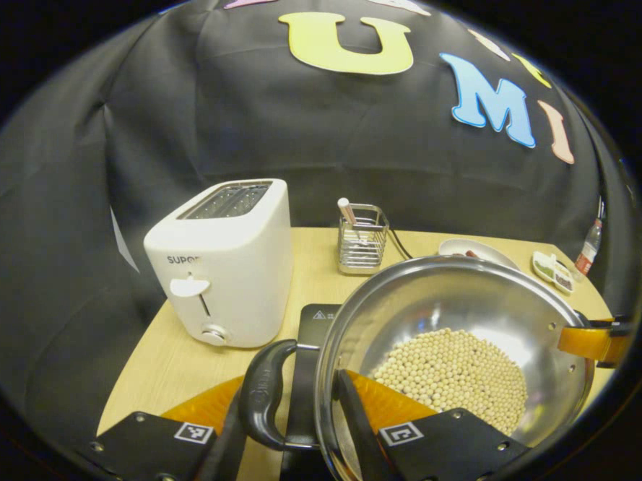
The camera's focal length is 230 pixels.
Please work out how wide the small utensil holder @ (x=360, y=237) is. A rough figure will do. About 0.08 metres.
What is the distance between the camera and the small utensil holder @ (x=360, y=237)? A rough figure will do. Around 0.38 metres.
Please report the distance between the lens and the white toaster @ (x=219, y=244). A rough figure will do. Somewhere near 0.17 metres.
